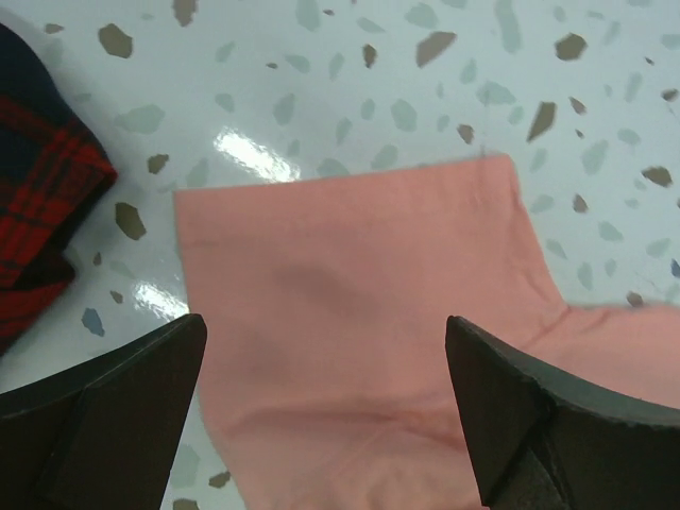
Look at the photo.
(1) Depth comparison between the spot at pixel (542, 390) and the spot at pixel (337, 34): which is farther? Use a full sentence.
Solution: Between the spot at pixel (337, 34) and the spot at pixel (542, 390), the one that lies farther from the camera is the spot at pixel (337, 34).
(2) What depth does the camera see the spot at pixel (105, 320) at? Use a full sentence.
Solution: The distance between the camera and the spot at pixel (105, 320) comes out to 21.3 centimetres.
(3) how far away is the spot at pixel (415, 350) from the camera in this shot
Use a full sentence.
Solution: In this image, the depth of the spot at pixel (415, 350) is roughly 22.9 centimetres.
